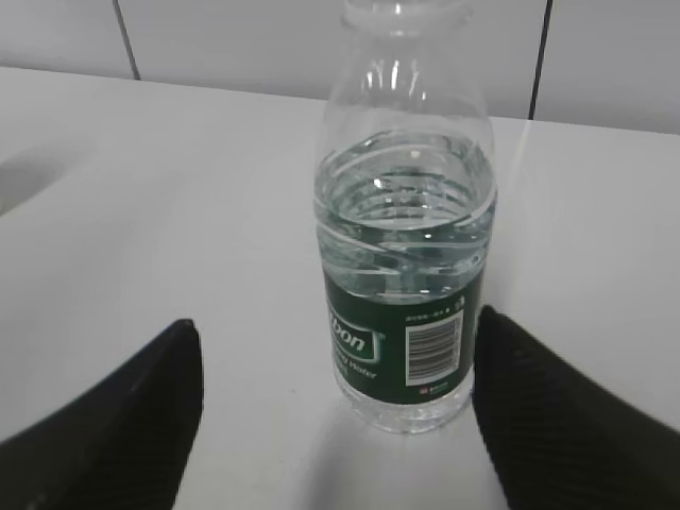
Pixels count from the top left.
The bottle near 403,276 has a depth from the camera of 157 millimetres.
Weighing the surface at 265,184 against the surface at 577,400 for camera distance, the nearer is the surface at 577,400.
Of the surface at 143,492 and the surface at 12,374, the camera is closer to the surface at 143,492.
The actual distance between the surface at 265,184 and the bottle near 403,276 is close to 234 millimetres.
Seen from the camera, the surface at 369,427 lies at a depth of 217 millimetres.
